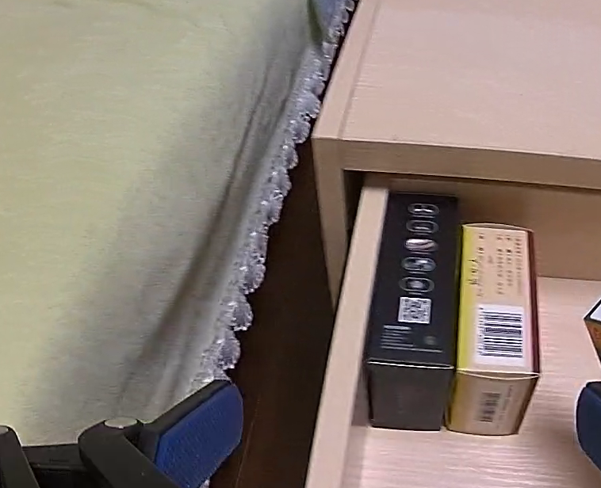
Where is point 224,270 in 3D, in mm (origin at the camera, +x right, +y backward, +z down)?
(-80, -619, 28)

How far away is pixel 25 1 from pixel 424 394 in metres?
0.72

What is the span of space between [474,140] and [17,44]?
1.765 ft

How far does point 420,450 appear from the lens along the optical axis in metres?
0.33

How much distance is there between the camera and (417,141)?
1.014ft

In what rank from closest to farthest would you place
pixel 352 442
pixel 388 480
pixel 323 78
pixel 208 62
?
pixel 352 442, pixel 388 480, pixel 208 62, pixel 323 78

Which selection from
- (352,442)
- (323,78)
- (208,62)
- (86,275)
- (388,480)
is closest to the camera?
(352,442)

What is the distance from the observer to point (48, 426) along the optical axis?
0.33 metres

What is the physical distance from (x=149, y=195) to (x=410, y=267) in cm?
22.1

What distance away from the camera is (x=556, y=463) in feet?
1.00

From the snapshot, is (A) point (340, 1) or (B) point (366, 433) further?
(A) point (340, 1)

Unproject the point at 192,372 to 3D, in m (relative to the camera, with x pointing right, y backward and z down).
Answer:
(-0.105, -0.545, 0.120)

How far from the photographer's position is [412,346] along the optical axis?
28.8 centimetres

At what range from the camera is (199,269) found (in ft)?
1.76

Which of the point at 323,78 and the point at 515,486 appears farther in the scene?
the point at 323,78

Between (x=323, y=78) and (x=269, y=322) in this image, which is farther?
(x=323, y=78)

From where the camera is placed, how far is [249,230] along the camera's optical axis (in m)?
0.68

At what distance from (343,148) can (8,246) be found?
0.815ft

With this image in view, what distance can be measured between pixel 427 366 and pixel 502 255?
0.285ft

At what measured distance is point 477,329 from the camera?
29.4 cm

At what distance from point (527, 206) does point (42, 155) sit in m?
0.37

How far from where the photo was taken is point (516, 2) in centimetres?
42.0

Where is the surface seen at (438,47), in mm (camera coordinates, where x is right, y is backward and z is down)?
(90, -377, -135)
